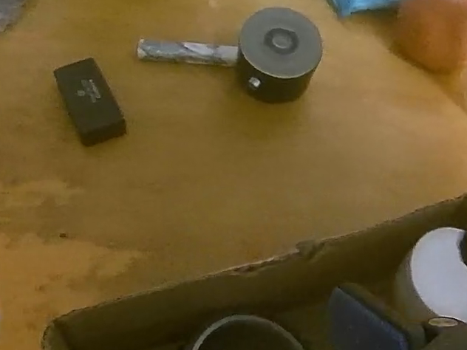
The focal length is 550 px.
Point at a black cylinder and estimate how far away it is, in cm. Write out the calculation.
Location: (279, 55)
Endpoints: (275, 103), (283, 7)
Span in the image = sqrt((283 - 275)**2 + (103 - 7)**2) = 96 px
Actual span ~ 6.8 cm
Depth = focal length * actual span / span in the image = 550 * 6.8 / 96 = 39.0 cm
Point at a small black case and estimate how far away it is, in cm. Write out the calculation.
Location: (89, 101)
Endpoints: (67, 113), (112, 91)
Span in the image = sqrt((112 - 67)**2 + (113 - 91)**2) = 50 px
Actual span ~ 3.5 cm
Depth = focal length * actual span / span in the image = 550 * 3.5 / 50 = 38.5 cm
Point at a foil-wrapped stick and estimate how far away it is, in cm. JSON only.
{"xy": [187, 53], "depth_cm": 40.6}
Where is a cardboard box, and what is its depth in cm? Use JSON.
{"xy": [242, 284], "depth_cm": 24.3}
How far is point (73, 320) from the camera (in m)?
0.221
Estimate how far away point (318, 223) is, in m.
0.330
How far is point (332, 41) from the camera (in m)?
0.429
